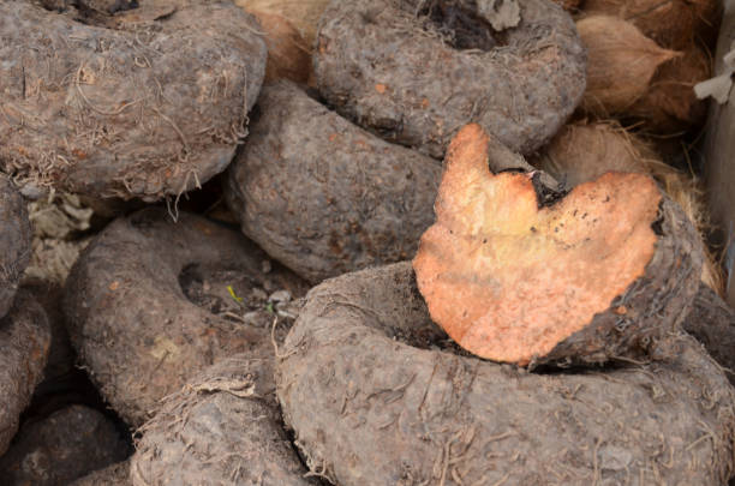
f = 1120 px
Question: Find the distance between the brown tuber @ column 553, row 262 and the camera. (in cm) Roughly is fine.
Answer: I'd estimate 71 cm.

